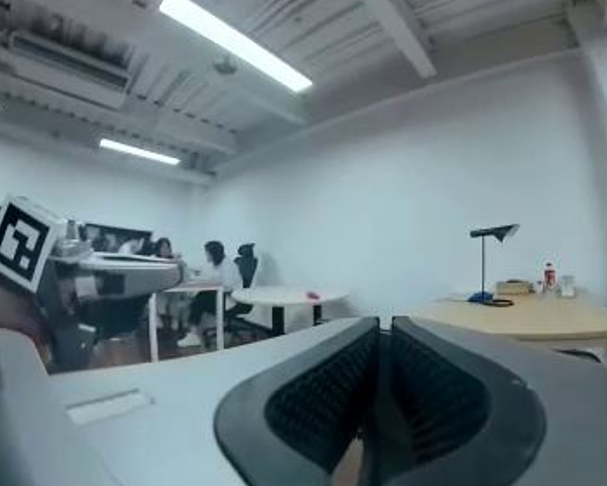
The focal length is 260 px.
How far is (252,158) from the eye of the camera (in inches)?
166.20

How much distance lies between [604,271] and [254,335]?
3.84 m

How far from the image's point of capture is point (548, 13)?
0.97 metres

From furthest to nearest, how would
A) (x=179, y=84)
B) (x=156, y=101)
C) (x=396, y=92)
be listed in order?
(x=156, y=101), (x=179, y=84), (x=396, y=92)

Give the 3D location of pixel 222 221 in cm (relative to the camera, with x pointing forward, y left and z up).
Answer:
(483.1, 145.0, 35.9)

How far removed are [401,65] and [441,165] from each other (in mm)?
1194

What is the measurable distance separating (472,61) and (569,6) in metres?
1.02

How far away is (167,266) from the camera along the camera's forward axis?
27.8cm

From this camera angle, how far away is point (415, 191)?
2.16 m

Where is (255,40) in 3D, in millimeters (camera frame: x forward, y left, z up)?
(1482, 407, 1312)

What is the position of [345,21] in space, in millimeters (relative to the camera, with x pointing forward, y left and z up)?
(1749, -246, 1890)

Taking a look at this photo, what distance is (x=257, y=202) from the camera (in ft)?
13.17

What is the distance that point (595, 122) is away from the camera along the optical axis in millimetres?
969

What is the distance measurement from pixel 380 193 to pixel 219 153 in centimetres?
383.0

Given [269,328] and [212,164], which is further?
[212,164]

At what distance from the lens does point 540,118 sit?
1.29m

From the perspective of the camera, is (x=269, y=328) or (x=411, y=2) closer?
(x=411, y=2)

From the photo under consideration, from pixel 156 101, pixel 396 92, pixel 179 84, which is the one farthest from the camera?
pixel 156 101

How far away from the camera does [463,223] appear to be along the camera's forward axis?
1.84 metres

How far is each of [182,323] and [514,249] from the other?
146.00 inches

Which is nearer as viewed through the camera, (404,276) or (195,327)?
(404,276)

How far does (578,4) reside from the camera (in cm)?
71.9

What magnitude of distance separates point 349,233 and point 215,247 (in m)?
1.73
